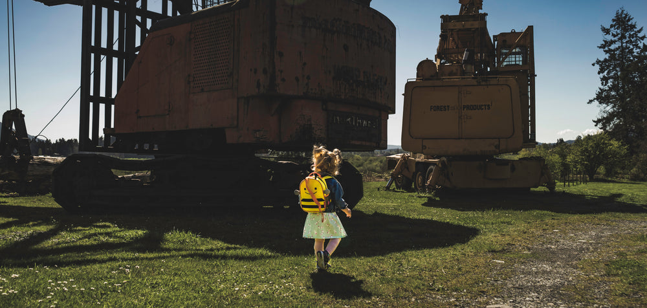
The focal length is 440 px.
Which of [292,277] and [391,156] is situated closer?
[292,277]

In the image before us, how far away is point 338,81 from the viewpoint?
8.30 metres

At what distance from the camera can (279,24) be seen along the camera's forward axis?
7895 millimetres

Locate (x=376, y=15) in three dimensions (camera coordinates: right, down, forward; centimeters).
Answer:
(108, -280, 898)

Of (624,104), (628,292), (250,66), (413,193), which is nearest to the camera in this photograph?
(628,292)

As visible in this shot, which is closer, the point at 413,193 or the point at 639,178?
the point at 413,193

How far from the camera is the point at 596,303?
3.84 metres

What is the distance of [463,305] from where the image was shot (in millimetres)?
3838

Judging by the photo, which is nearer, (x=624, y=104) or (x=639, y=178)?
(x=639, y=178)

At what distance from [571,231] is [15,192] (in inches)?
648

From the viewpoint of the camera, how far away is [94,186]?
9.44 metres

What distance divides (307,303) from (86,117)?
29.4 ft

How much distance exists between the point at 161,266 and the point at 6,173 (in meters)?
13.3

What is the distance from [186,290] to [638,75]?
59.0 m

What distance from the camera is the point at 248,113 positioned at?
26.3ft

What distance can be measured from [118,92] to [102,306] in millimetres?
7613

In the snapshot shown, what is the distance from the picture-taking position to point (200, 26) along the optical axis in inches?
348

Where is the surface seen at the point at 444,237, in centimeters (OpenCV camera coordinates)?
(196, 136, 724)

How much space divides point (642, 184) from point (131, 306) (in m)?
30.8

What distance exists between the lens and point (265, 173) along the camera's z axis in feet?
30.8

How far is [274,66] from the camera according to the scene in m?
7.84

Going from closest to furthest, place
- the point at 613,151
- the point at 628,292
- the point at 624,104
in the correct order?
the point at 628,292
the point at 613,151
the point at 624,104

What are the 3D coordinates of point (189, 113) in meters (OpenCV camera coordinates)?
(-2.65, -0.80, 8.82)
